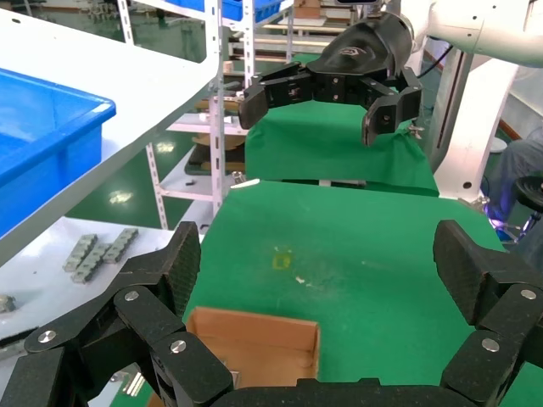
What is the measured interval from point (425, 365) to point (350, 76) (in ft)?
1.341

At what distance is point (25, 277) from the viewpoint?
0.804 meters

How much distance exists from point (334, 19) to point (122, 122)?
4.744 m

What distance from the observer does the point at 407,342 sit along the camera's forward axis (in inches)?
20.96

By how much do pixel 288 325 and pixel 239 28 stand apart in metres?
1.085

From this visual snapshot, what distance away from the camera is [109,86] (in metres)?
0.617

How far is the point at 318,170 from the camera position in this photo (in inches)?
54.61

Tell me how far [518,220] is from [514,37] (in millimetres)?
2081

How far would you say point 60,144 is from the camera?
0.327 meters

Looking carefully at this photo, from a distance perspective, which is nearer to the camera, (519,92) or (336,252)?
(336,252)

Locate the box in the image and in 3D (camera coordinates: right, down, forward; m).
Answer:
(255, 348), at (-0.022, 0.205, 0.522)

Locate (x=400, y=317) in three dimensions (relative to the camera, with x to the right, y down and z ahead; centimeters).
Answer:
(20.3, 18.1, 57.0)

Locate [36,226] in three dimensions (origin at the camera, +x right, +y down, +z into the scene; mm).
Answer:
(-209, 21, 338)

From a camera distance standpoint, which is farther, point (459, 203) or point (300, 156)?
point (300, 156)

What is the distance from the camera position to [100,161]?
41.3 cm

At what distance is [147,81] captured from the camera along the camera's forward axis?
65.4 centimetres

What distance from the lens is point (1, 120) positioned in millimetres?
434

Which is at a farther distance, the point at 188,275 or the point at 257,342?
the point at 257,342
